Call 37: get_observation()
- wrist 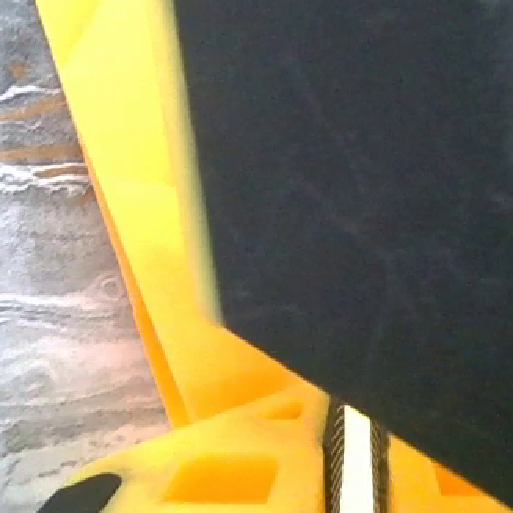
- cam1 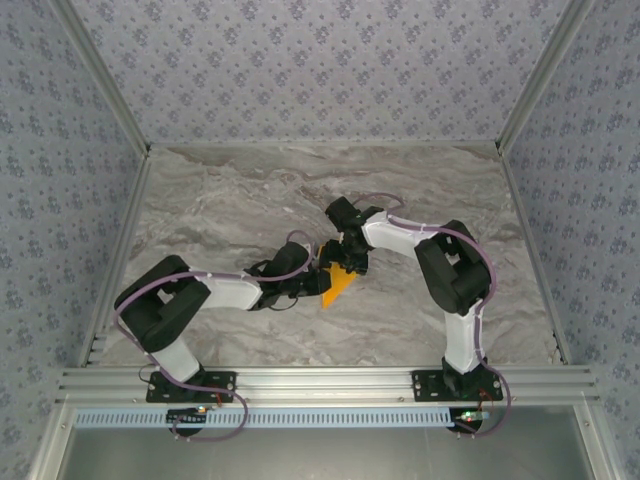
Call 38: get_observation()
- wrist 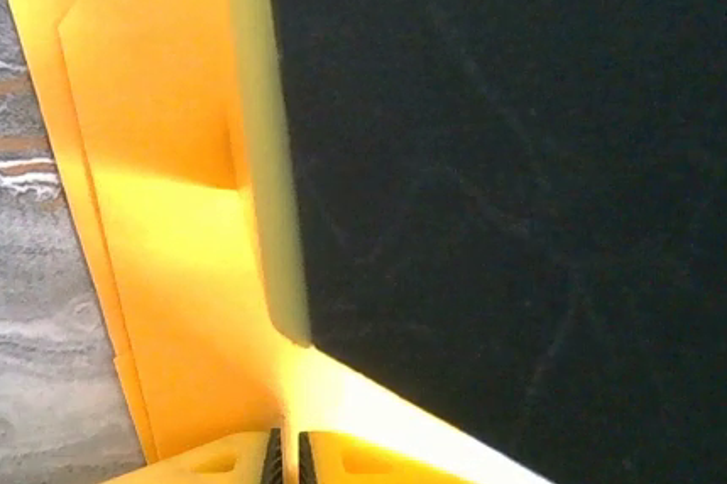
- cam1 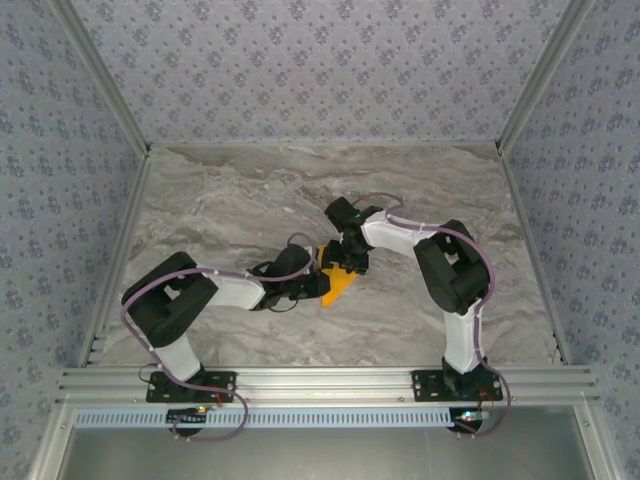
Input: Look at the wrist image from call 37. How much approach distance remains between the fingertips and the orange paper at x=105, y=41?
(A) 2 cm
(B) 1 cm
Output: A
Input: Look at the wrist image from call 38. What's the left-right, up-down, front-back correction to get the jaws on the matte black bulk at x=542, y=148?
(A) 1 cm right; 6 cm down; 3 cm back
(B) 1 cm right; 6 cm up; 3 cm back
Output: B
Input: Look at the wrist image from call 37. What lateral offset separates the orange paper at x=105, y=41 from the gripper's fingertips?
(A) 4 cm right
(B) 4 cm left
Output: B
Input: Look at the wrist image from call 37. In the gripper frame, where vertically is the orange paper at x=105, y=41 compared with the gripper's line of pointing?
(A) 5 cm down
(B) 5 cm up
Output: B
